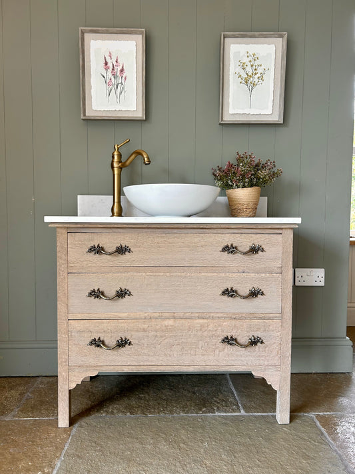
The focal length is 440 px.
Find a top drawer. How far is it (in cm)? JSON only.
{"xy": [174, 252], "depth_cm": 170.9}
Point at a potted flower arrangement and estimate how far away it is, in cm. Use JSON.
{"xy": [245, 182], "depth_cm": 201.0}
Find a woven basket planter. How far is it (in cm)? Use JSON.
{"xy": [243, 201], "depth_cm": 196.6}
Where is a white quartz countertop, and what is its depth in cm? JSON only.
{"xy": [172, 219], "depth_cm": 168.9}
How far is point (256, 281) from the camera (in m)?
1.718
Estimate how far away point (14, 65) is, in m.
2.124
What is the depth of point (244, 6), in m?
2.131
